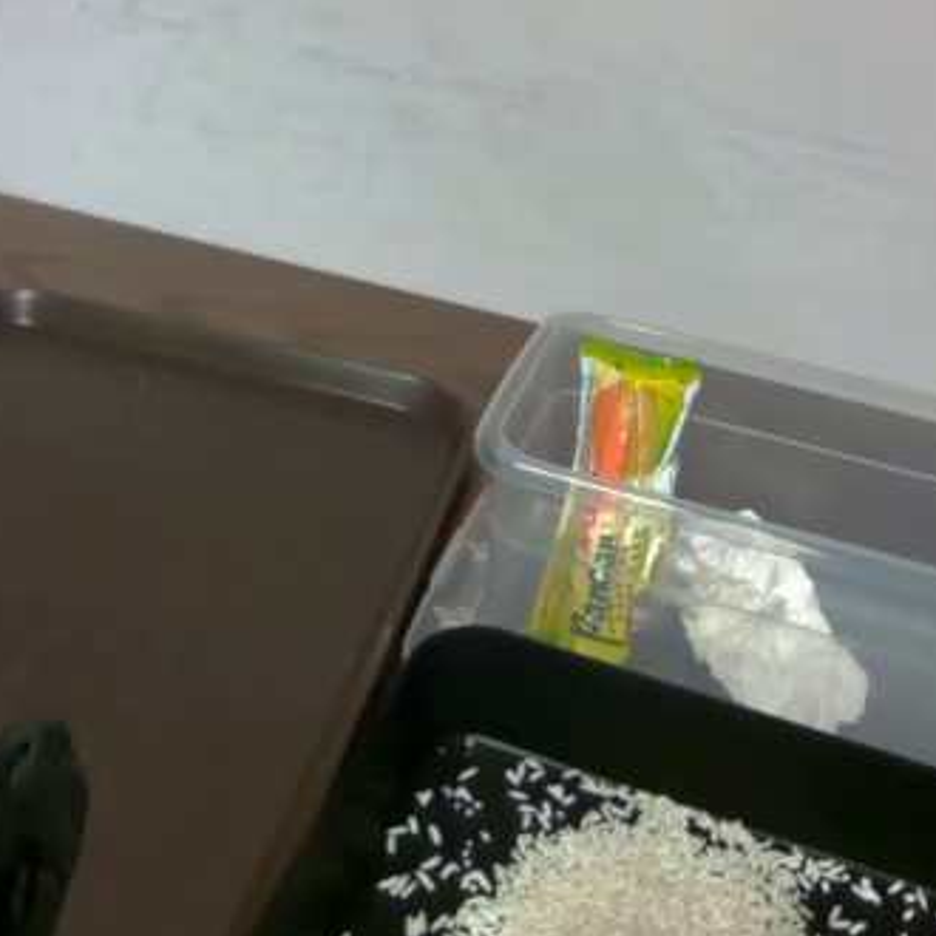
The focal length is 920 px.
the white tissue left-right relation to gripper: right
the snack wrapper left-right relation to gripper: right
the white tissue forward offset from fingertips along the approach axis (mm): 197
depth at the snack wrapper (mm): 350
